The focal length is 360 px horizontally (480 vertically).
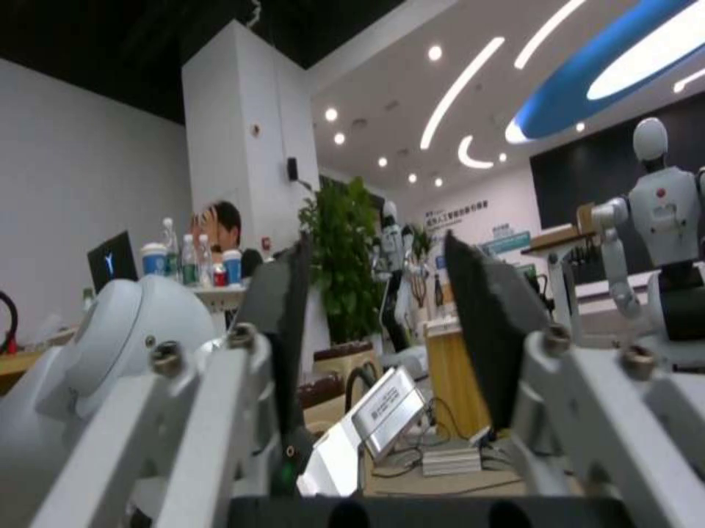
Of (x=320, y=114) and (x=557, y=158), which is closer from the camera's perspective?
(x=320, y=114)

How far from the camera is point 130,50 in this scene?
3.997m

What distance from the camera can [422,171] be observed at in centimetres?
651.0

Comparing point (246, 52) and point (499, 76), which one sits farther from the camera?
point (499, 76)

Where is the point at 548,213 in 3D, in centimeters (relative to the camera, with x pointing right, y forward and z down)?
(340.1, 623.9, -65.0)

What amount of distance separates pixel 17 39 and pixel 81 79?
52.2cm

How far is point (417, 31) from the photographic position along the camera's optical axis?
12.371ft

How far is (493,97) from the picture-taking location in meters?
5.025

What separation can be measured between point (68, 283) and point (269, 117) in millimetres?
2450

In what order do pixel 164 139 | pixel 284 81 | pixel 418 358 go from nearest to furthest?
pixel 418 358 < pixel 284 81 < pixel 164 139

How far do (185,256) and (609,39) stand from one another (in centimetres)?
520.2

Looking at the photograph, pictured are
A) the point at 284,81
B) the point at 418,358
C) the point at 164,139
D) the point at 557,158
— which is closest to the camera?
the point at 418,358

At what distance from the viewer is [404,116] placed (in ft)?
16.494

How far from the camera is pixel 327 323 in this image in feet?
10.101

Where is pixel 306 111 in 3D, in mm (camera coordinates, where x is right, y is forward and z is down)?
(-542, 4079, -1306)

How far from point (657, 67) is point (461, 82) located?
2798 mm

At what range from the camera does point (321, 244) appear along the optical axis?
3.179 m

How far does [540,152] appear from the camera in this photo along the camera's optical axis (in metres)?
6.380

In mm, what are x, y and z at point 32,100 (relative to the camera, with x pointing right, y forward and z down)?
(-3343, 3689, -1266)

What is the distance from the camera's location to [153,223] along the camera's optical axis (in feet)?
14.563

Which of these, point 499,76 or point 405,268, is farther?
point 499,76

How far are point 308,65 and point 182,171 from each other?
2057mm

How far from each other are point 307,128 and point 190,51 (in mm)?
1361
